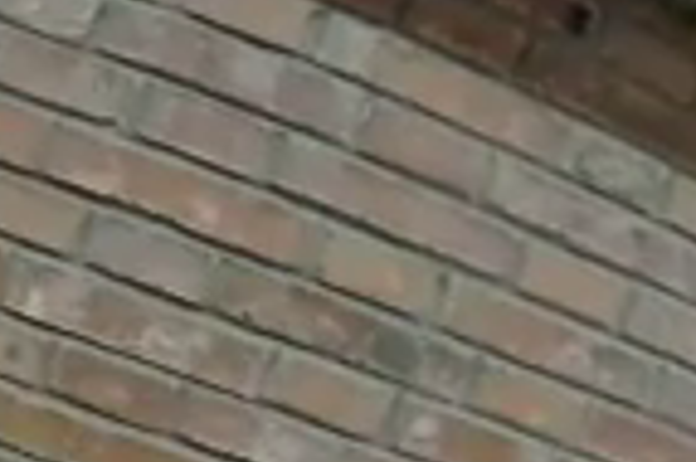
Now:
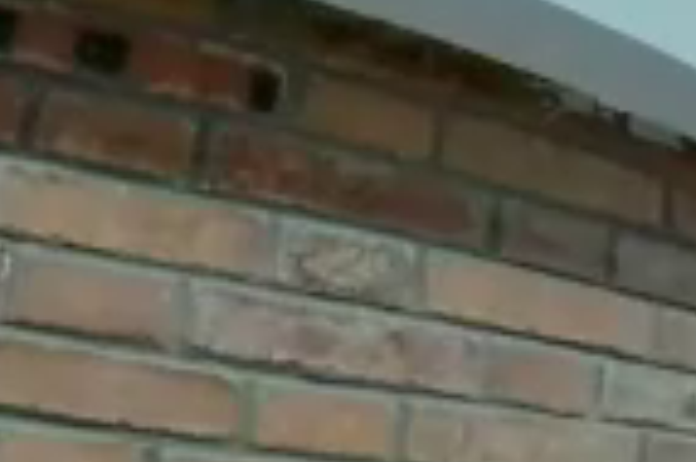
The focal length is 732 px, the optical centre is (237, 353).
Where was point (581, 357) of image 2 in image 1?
out of view
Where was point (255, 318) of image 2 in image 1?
[540, 194]
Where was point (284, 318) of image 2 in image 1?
[561, 199]
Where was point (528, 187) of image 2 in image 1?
out of view
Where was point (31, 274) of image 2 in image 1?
[384, 122]
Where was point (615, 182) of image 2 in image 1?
out of view
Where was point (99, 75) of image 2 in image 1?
out of view
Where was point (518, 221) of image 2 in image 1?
out of view
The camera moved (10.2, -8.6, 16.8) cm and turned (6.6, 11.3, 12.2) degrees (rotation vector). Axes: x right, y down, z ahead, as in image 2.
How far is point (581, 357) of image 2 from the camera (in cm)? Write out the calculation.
Same point in image 1: out of view, so can't triangulate
Depth ~ 57.8 cm
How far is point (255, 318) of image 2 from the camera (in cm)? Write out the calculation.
Same point in image 1: (540, 194)
Lens distortion: too large to triangulate
Depth ~ 51.0 cm
